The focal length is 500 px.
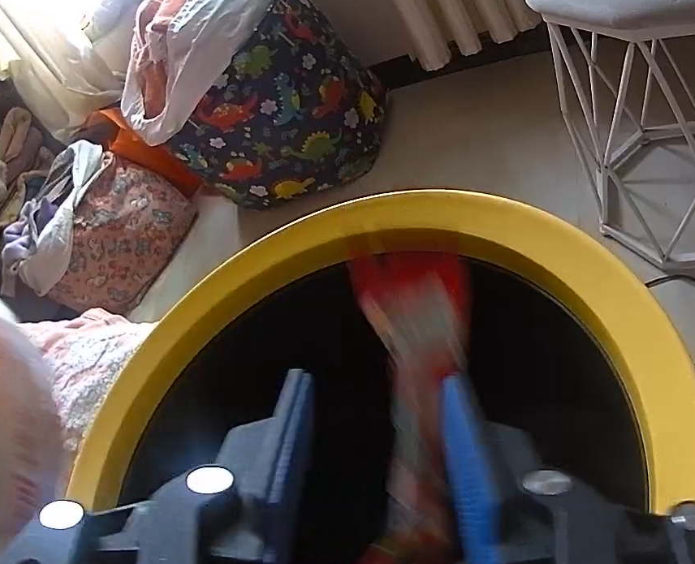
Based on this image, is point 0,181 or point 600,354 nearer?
point 600,354

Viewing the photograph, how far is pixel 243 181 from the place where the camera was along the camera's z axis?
1.20 metres

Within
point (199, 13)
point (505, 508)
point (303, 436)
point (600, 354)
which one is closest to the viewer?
point (505, 508)

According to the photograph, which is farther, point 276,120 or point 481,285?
point 276,120

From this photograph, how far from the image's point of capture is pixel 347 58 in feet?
3.78

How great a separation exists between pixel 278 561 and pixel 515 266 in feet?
0.48

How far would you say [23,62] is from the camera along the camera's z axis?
4.620 ft

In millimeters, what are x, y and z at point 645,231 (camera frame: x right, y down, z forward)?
(483, -79, 706)

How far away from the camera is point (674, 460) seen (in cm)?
10.1

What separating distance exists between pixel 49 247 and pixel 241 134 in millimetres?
652

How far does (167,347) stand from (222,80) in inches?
33.78

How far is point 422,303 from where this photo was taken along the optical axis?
209 mm

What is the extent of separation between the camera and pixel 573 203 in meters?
0.84

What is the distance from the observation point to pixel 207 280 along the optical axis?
26.0cm

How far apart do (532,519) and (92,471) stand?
22.4 cm

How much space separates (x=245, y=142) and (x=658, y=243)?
868 millimetres

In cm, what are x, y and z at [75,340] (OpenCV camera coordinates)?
(-23.1, 5.1, 37.6)

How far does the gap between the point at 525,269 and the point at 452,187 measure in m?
0.89

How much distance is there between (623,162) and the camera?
798 mm

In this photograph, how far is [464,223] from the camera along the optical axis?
0.643 ft

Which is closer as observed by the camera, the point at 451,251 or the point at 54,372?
the point at 451,251

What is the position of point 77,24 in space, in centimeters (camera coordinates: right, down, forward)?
(-96.3, -88.4, 139.0)

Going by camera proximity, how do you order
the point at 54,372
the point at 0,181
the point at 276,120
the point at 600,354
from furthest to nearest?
the point at 0,181 > the point at 276,120 > the point at 54,372 > the point at 600,354
